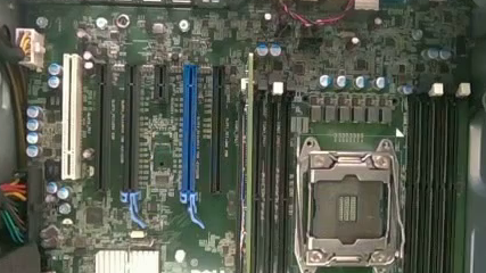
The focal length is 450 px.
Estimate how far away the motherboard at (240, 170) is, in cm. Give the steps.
Actual size ≈ 30.5 cm
Endpoints: (44, 170), (464, 171)
Apparent size = √((464 − 44)² + (171 − 170)²) = 420 px
Distance from the camera = focal length × actual size / apparent size = 450 × 30.5 / 420 = 32.7 cm
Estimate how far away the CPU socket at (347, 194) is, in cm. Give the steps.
Actual size ≈ 8.4 cm
Endpoints: (347, 151), (347, 266)
Apparent size = 266 − 151 = 115 px
Distance from the camera = focal length × actual size / apparent size = 450 × 8.4 / 115 = 32.9 cm
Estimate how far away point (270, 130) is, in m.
0.324
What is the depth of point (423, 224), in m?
0.330
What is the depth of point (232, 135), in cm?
32.4
